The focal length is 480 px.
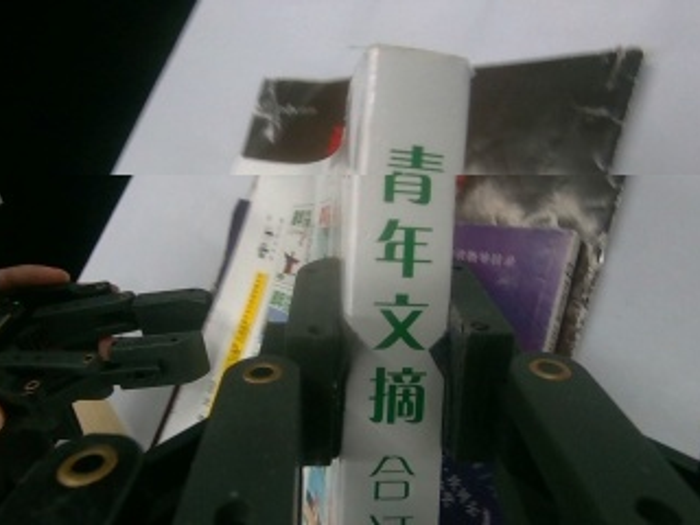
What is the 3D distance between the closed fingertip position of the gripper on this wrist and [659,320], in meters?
0.098

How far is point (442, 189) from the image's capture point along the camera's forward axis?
0.279ft

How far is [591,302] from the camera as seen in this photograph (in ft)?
0.534

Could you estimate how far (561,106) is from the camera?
186mm

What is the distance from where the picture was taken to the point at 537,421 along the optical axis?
0.062m

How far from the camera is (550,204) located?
0.178 meters

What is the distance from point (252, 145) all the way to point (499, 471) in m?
0.262

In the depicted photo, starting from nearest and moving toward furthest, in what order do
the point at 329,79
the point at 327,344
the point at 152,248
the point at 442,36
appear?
the point at 327,344 → the point at 442,36 → the point at 329,79 → the point at 152,248

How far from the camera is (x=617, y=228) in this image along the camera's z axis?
165 millimetres

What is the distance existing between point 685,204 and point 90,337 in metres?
0.263

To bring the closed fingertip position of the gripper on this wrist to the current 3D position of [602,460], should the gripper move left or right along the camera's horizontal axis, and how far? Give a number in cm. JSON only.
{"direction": "right", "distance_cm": 2.3}

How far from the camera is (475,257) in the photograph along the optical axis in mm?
178

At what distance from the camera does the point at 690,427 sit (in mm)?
137

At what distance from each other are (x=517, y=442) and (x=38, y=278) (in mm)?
274

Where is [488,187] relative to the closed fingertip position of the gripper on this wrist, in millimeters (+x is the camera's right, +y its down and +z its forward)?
(51, -37, 82)

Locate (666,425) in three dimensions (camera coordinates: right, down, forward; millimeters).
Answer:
(92, 48, 141)

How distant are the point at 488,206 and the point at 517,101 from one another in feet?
0.152

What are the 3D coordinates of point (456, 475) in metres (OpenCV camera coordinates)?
(0.035, 0.071, 0.159)

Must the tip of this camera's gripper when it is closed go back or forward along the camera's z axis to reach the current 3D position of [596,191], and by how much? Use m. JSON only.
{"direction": "forward", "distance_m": 0.057}

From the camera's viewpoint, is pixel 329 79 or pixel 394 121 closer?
pixel 394 121

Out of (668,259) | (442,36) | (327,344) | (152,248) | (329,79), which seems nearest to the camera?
(327,344)

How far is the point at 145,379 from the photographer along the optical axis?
7.88 inches

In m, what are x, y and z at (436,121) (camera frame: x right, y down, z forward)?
(0.015, -0.025, 0.085)

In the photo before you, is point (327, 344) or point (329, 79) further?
point (329, 79)

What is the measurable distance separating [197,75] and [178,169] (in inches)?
3.53

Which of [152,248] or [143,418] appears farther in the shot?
[152,248]

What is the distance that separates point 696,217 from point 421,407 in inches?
4.88
